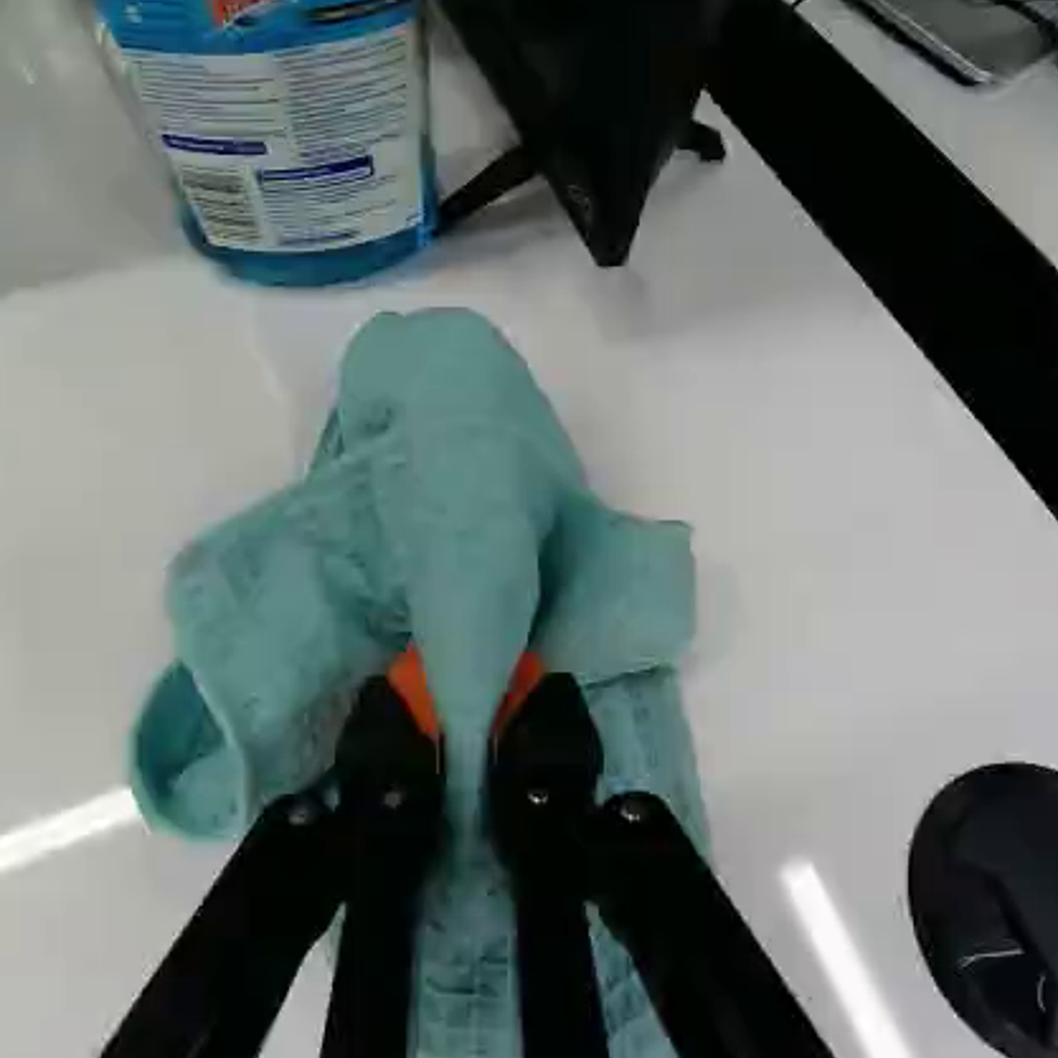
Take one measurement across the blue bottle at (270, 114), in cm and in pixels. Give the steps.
True span ~ 9.5 cm
Edges: (153, 127), (426, 99)
Apparent span = sqrt((426 - 153)**2 + (127 - 99)**2) = 274 px
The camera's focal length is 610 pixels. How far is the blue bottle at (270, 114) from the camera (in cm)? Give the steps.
Depth = focal length * true span / apparent span = 610 * 9.5 / 274 = 21.1 cm
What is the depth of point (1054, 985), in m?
0.17
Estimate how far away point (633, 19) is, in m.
0.17
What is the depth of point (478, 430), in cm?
17.2
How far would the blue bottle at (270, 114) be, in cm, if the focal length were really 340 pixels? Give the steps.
Depth = focal length * true span / apparent span = 340 * 9.5 / 274 = 11.8 cm
